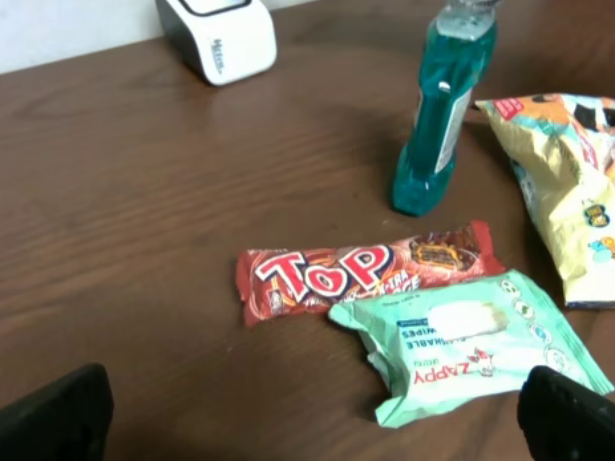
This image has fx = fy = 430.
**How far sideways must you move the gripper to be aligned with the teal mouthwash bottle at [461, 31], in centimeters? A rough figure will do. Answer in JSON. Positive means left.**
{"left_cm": -8}

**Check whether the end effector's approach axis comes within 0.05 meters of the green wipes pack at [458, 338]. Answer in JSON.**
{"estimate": false}

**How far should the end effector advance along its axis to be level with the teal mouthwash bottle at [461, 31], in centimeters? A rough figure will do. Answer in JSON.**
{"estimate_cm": 19}

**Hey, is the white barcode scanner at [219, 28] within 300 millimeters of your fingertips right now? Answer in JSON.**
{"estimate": false}

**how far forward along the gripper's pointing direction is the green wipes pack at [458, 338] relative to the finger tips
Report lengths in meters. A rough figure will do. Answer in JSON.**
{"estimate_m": 0.10}

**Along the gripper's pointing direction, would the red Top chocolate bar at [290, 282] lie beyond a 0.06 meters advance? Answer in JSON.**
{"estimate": true}

